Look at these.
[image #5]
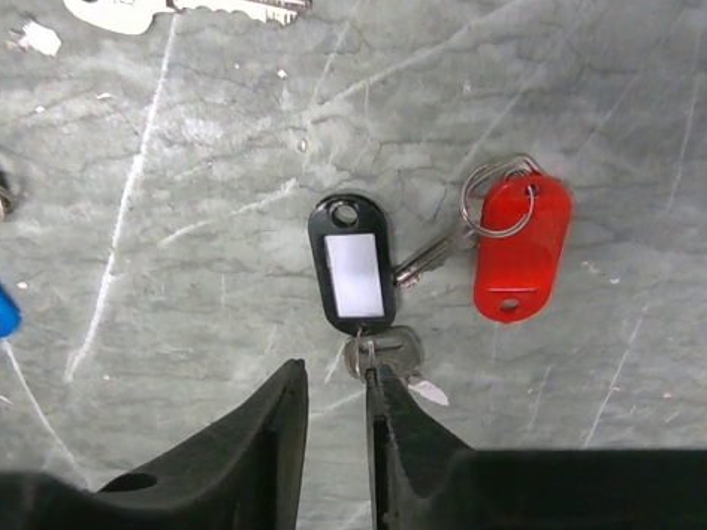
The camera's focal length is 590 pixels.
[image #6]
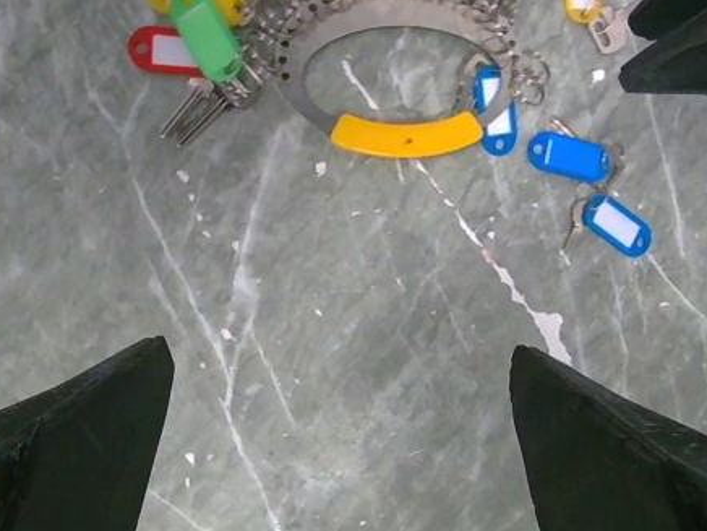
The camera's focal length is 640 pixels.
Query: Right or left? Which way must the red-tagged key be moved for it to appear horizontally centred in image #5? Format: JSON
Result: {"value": "left"}
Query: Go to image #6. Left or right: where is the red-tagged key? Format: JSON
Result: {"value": "left"}
